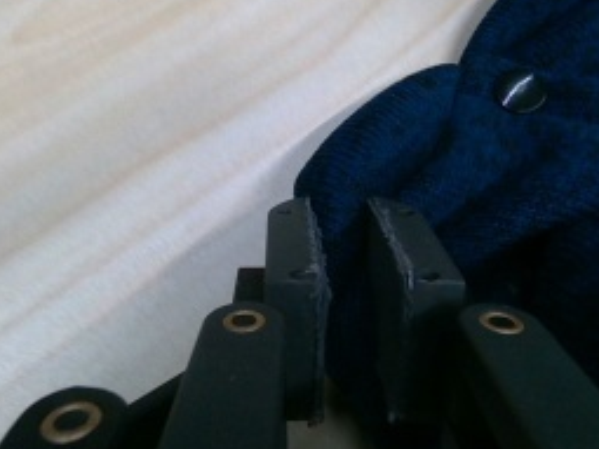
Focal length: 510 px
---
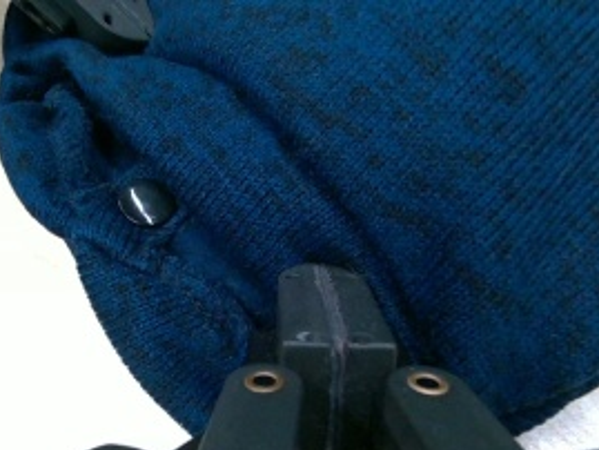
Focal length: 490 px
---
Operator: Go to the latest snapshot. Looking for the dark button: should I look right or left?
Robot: left
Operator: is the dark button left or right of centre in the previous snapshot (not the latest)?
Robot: right
